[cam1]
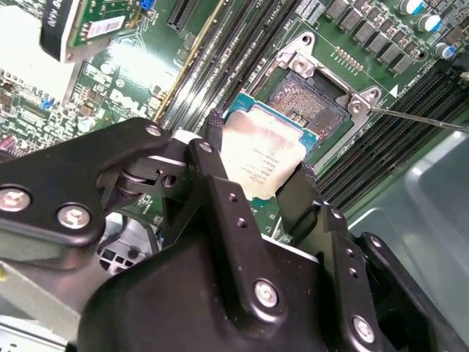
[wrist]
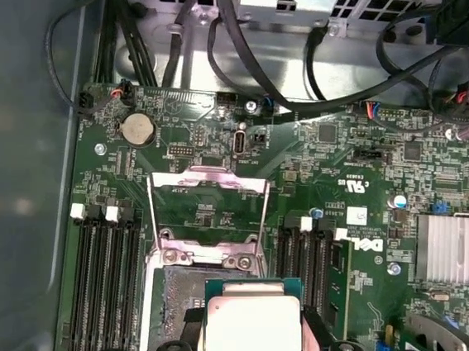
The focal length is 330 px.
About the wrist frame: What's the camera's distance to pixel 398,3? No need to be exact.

~8 in.

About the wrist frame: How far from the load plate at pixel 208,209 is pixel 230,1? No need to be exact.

~5 in.

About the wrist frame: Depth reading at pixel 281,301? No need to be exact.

~6 in.

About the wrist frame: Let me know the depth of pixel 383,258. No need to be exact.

~8 in.

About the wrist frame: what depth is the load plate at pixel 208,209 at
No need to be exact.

~8 in.

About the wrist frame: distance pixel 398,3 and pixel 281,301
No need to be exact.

~8 in.

